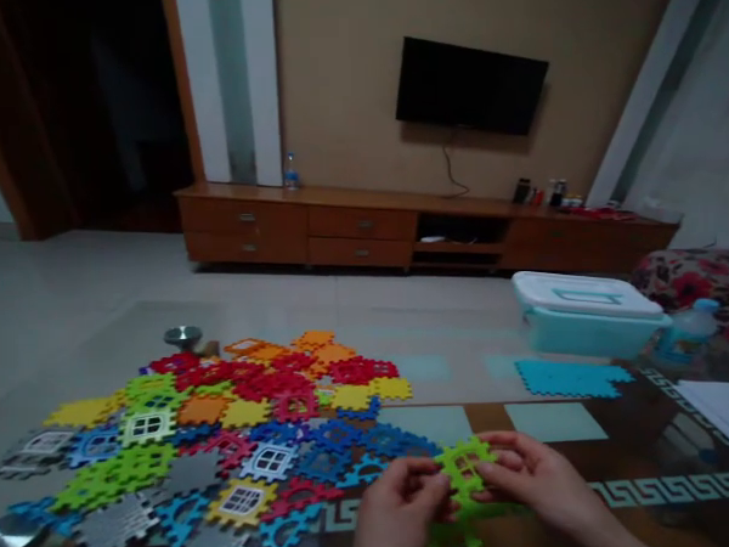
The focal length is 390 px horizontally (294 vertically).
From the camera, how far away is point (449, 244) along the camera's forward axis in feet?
6.98

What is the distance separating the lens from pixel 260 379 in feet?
1.77

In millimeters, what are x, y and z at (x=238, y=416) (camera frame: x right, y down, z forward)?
(-148, 229, 479)

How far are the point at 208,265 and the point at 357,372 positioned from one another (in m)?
1.63

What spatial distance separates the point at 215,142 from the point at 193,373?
1.80 meters

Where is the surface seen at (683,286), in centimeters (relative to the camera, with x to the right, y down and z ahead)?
(98.9, 5.1, 105.4)

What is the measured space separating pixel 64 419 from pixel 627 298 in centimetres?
86.4

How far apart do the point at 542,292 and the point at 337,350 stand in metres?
0.39

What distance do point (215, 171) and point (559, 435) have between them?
2087 mm

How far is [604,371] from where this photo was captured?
0.59 metres

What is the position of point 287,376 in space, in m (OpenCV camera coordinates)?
(-0.105, 0.191, 0.547)

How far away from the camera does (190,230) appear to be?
186.3cm

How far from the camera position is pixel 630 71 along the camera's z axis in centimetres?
199.7

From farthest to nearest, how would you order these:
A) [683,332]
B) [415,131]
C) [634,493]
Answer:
1. [415,131]
2. [683,332]
3. [634,493]

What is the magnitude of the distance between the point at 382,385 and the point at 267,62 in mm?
1928

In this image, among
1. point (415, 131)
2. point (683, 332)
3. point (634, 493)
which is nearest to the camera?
point (634, 493)

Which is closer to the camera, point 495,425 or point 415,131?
point 495,425

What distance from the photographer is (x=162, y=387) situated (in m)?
0.53

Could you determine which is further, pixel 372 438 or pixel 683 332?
pixel 683 332

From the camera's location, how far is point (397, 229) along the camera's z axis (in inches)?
76.08

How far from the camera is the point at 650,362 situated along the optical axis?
0.62m

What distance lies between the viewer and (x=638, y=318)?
0.59 metres
